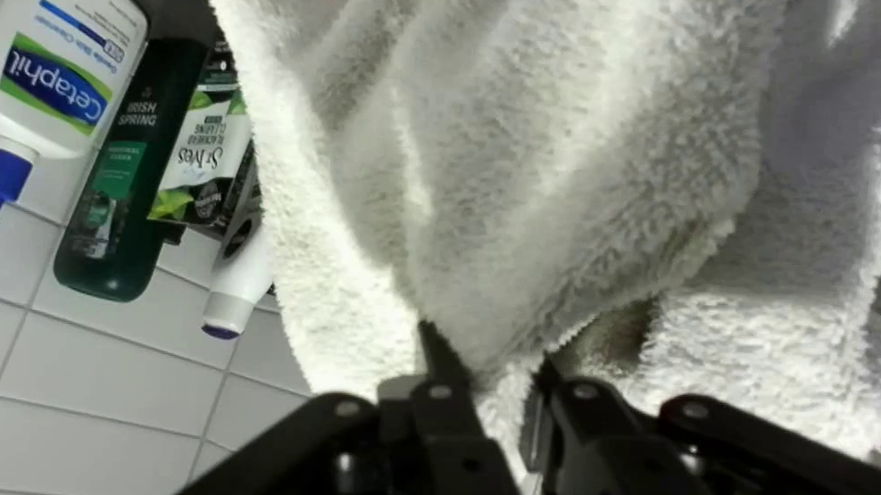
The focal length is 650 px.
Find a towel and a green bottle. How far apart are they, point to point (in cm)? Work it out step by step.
Towel: pixel (545, 137), depth ≈ 14.6 cm
Green bottle: pixel (130, 173), depth ≈ 51.8 cm
Offset in the image plane ≈ 23.1 cm
Depth offset = 51.8 − 14.6 = 37.2 cm
Total distance = √(offset in the image plane² + depth offset²) = √(23.1² + 37.2²) = 43.8 cm
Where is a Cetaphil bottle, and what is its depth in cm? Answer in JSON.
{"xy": [54, 75], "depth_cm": 47.2}
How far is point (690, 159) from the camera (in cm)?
12.8
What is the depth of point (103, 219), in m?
0.512
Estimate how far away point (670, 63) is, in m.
0.127
